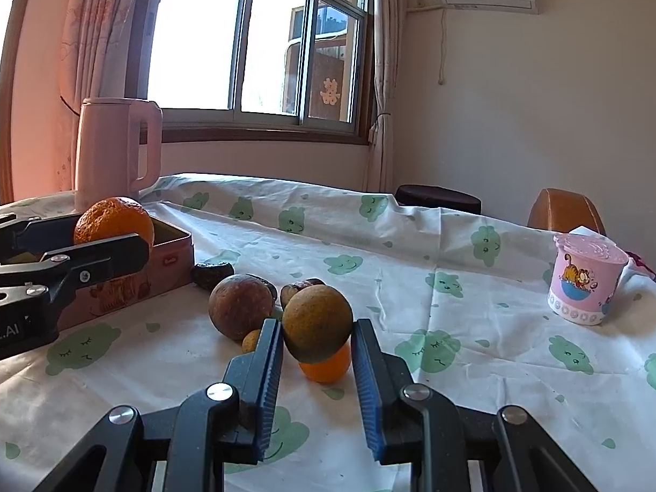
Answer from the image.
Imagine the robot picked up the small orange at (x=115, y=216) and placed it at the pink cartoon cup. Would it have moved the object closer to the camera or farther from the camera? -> farther
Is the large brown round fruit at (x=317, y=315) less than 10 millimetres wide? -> nope
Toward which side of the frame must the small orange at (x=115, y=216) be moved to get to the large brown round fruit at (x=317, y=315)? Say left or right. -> right
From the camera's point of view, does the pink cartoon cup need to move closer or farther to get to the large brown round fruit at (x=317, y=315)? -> closer
